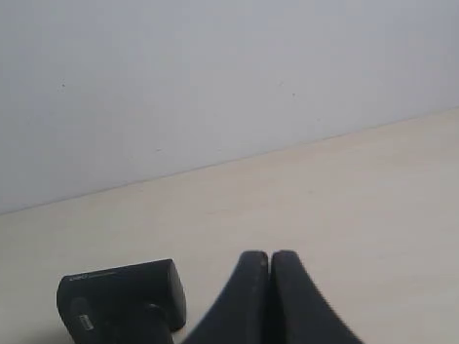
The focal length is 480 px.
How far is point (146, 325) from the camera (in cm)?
36.3
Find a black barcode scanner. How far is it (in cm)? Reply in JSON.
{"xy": [130, 307], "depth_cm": 38.9}
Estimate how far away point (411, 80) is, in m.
0.66
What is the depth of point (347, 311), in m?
0.40
